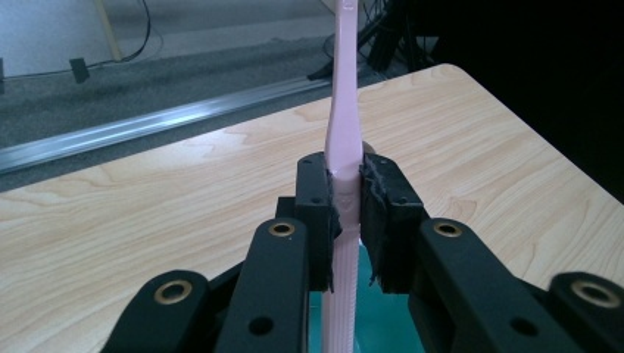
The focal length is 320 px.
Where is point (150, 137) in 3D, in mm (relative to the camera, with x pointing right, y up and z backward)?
(-559, 134, -1110)

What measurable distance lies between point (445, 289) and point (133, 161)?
29.1cm

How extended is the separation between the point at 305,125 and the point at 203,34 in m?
1.393

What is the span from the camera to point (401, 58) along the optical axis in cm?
166.2

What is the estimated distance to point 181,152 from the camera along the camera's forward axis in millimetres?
299

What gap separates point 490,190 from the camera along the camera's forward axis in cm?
34.2

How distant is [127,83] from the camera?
4.024ft

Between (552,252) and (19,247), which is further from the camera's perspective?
(552,252)

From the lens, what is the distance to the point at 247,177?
0.295 meters

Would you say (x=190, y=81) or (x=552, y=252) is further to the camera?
(x=190, y=81)

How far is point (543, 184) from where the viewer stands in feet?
1.194

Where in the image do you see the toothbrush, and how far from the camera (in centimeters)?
(343,147), 10.3 centimeters

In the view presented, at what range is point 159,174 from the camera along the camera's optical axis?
28.0 centimetres

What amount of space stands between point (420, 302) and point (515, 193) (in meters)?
0.336

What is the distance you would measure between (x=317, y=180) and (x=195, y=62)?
146.2cm

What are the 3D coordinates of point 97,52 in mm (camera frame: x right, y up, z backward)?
(-849, 494, -1261)

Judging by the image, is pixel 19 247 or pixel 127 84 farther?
pixel 127 84

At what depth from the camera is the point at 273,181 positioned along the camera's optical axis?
0.976ft
